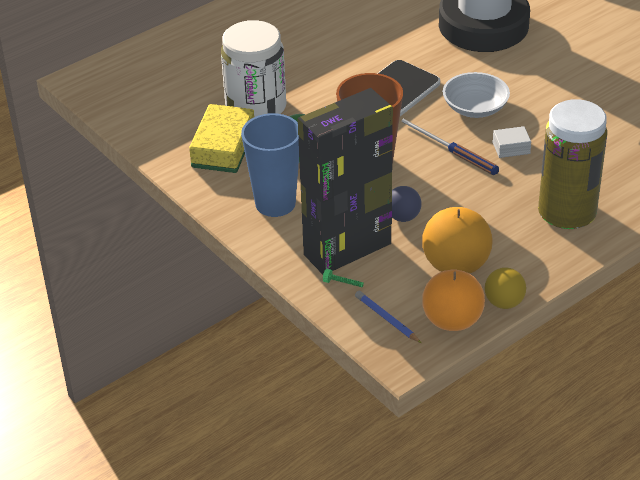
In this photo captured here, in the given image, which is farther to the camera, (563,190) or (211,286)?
(211,286)

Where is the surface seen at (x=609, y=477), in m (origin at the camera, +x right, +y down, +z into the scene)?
(0.428, 0.351, 2.215)

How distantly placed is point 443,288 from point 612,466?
0.844m

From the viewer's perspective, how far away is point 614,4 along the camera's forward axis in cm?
196.6

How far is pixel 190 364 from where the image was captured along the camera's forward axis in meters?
2.405

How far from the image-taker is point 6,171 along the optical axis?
2777 millimetres

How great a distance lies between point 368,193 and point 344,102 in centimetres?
10.6

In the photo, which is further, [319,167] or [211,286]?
[211,286]

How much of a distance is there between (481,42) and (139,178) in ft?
1.535

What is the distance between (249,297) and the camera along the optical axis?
2.492m

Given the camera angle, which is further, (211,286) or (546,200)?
(211,286)

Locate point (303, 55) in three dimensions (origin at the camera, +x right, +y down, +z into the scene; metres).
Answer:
(-0.021, -0.234, 1.899)

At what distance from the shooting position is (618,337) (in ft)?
7.956

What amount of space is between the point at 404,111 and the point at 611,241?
1.041ft

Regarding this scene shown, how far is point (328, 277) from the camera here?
1584mm

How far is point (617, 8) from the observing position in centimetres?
195.9

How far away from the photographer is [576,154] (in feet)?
5.137
